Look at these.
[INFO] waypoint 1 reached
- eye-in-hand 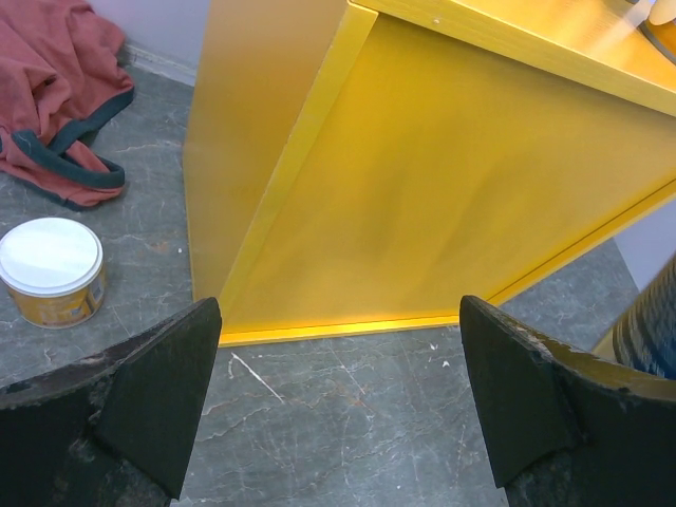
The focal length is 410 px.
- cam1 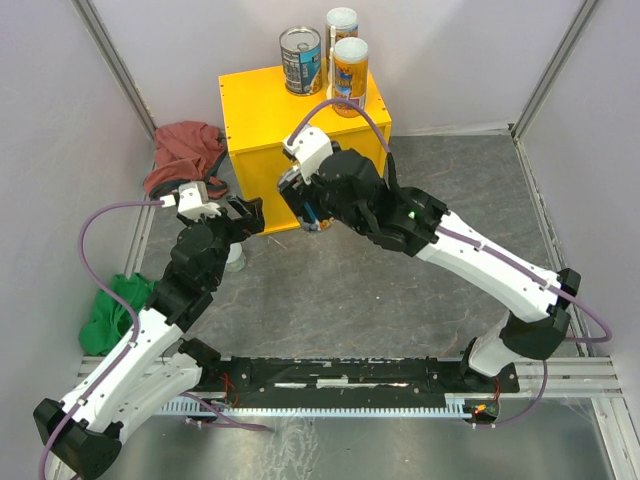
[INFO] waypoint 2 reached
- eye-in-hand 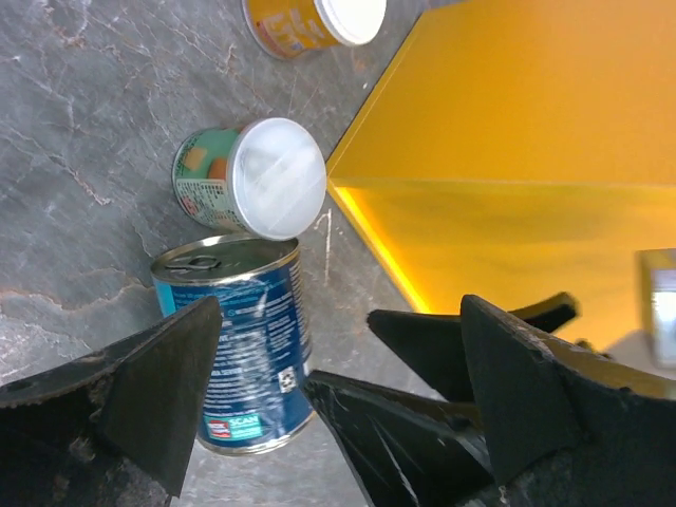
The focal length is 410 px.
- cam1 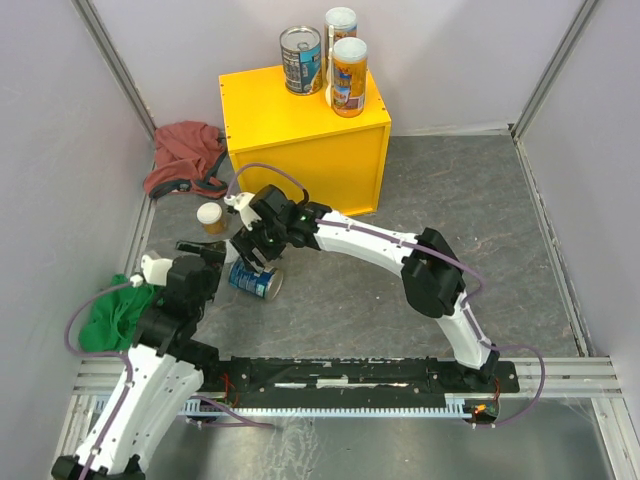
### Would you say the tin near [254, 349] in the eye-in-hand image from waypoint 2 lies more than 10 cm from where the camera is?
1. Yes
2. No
1

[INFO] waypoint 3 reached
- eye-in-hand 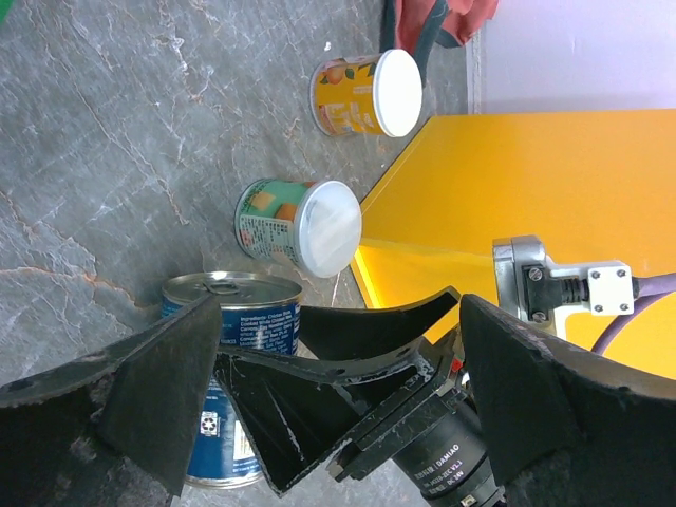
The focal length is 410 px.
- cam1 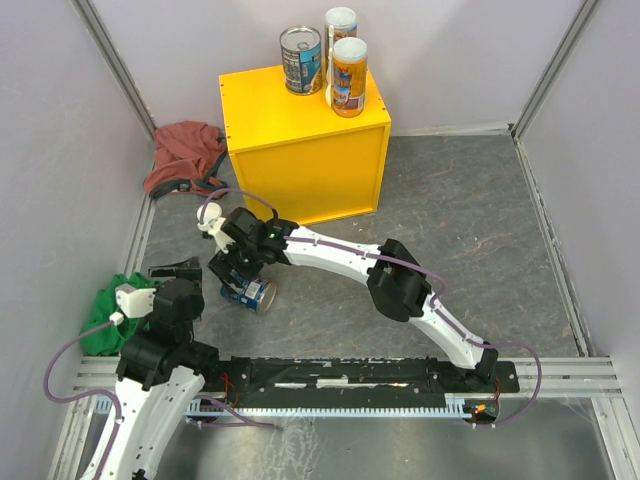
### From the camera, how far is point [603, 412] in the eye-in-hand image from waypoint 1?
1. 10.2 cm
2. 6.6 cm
2

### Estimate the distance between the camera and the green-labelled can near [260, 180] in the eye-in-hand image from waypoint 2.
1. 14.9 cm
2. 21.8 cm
2

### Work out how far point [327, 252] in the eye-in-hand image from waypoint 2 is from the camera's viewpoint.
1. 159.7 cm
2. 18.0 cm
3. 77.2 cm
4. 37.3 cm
4

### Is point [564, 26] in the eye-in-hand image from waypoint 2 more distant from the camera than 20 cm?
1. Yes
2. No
1

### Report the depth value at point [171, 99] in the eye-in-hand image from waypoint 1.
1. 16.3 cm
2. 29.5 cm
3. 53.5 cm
3

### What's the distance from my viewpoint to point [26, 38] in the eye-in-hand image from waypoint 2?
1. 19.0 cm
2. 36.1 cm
1

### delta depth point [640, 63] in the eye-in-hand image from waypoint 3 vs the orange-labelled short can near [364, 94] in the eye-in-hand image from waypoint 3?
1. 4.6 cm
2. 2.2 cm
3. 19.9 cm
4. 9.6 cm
3

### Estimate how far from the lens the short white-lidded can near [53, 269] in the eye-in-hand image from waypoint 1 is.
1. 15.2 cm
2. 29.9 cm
2

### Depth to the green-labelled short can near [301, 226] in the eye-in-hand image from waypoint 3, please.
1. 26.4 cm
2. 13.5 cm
1

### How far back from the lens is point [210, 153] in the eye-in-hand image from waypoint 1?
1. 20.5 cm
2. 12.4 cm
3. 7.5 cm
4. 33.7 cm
4

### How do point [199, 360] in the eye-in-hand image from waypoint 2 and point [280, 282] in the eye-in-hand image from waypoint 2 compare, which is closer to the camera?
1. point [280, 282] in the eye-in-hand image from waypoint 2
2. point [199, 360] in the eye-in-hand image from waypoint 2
2

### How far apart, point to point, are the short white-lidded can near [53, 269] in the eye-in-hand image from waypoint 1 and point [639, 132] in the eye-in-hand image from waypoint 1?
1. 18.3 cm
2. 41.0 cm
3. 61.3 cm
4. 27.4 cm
2

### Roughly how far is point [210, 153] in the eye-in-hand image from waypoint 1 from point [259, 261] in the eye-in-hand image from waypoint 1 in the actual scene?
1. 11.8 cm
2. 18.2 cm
1

